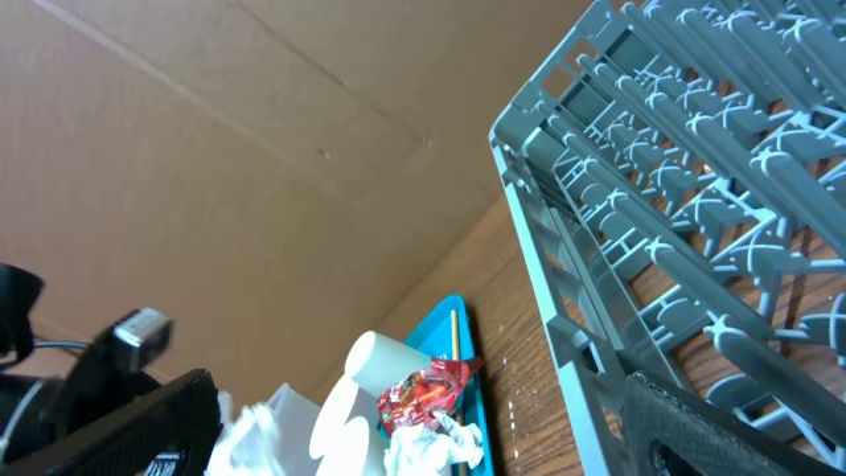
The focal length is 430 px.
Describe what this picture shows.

A tilted view of a wooden surface with a grey plastic dish rack on the right, and a blue tray holding white cup-like items, a red wrapper, crumpled white material and a thin wooden stick near a plain wall.

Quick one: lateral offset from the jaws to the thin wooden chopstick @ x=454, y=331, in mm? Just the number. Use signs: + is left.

-36

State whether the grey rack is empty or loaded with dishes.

Empty

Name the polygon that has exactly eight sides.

Octagon

